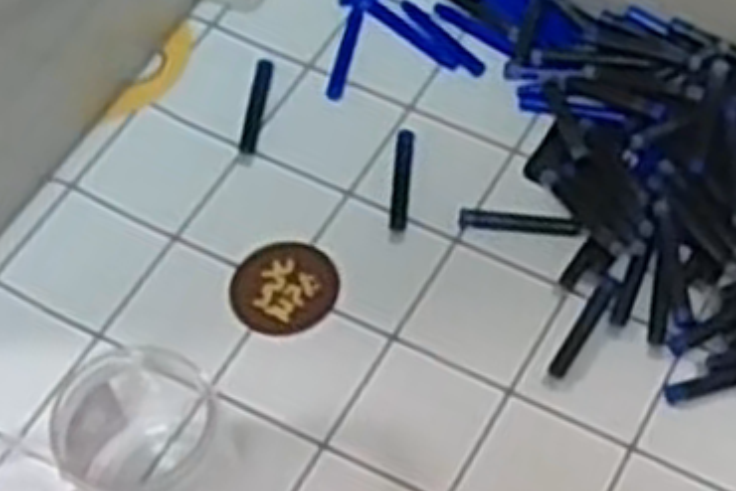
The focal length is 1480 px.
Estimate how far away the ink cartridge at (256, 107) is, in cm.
59.8
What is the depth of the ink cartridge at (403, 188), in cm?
57.8
